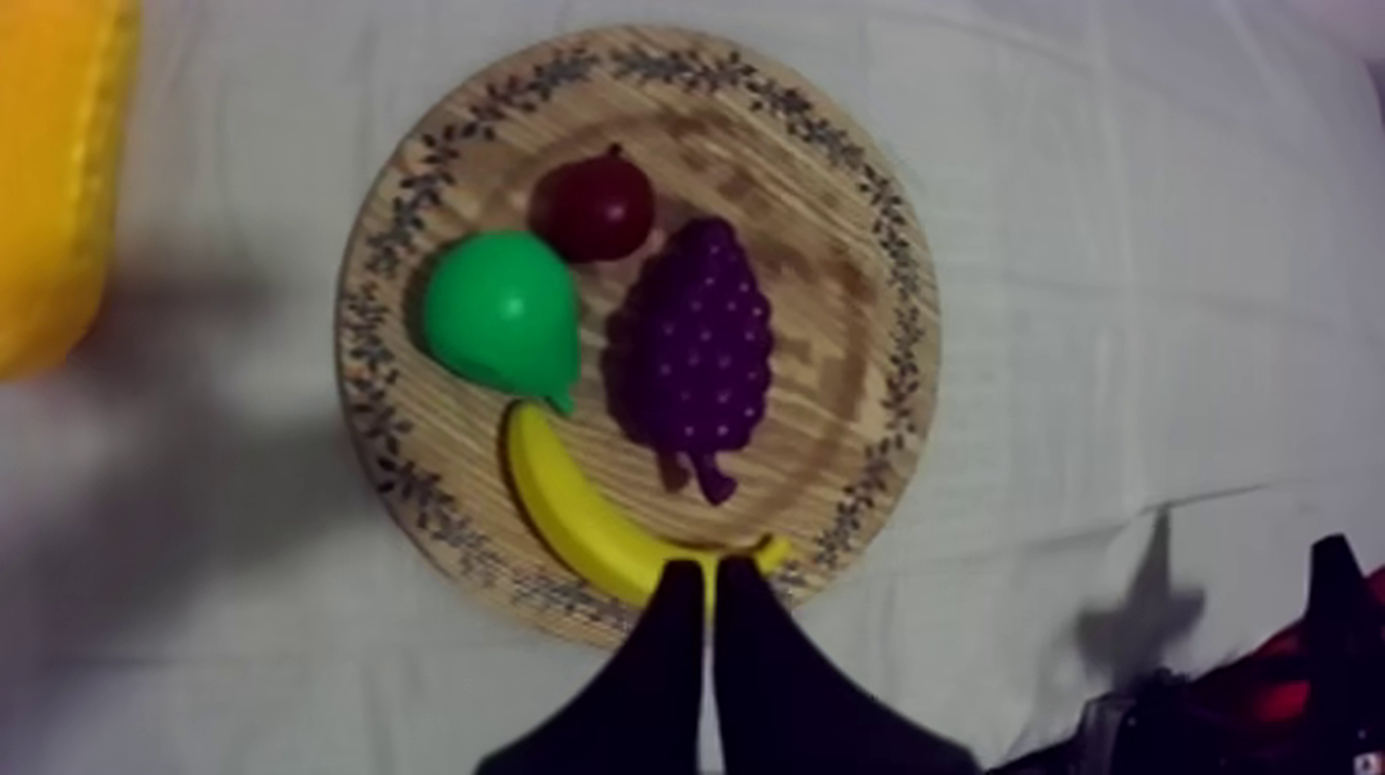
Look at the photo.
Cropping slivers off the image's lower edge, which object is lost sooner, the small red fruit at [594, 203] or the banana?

the banana

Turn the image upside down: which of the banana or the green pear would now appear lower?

the green pear

